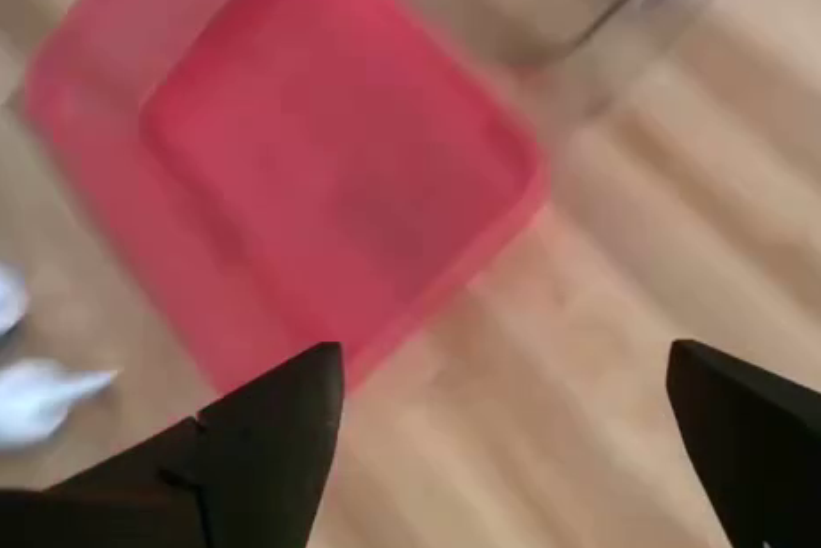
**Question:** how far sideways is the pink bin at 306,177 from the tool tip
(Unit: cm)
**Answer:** left 10.2cm

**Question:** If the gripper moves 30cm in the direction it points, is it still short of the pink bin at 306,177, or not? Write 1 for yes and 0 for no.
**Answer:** 0

